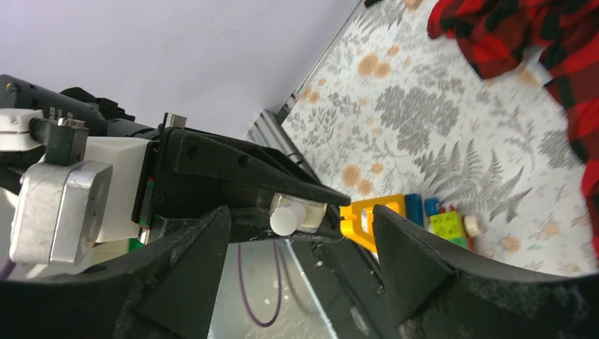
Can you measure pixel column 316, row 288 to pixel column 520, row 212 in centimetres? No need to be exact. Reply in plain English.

Pixel column 316, row 288 and pixel column 520, row 212 sit about 34 centimeters from each other.

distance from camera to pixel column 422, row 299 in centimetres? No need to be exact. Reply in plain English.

Pixel column 422, row 299 sits 9 centimeters from the camera.

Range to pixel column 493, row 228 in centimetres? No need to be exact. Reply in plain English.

Pixel column 493, row 228 is at a depth of 38 centimeters.

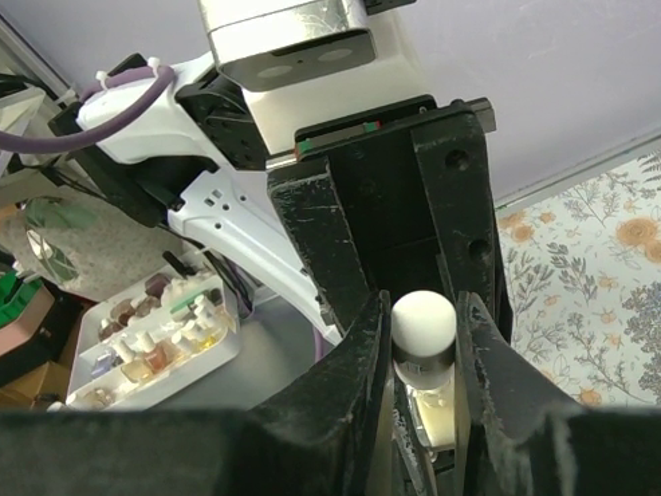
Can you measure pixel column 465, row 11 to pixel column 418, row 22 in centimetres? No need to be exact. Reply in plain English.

Pixel column 465, row 11 and pixel column 418, row 22 sit about 6 centimeters from each other.

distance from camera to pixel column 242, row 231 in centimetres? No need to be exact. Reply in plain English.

Pixel column 242, row 231 sits 54 centimeters from the camera.

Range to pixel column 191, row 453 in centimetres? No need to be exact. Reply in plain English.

Pixel column 191, row 453 is at a depth of 4 centimeters.

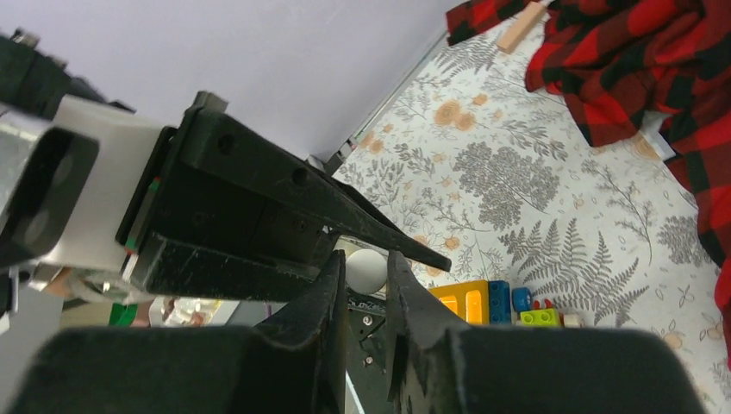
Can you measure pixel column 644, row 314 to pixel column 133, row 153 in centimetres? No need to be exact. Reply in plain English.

Pixel column 644, row 314 and pixel column 133, row 153 sit about 42 centimeters from each other.

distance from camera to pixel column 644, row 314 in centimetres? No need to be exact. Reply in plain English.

Pixel column 644, row 314 sits 35 centimeters from the camera.

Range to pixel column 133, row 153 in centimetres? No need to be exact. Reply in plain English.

Pixel column 133, row 153 is at a depth of 14 centimeters.

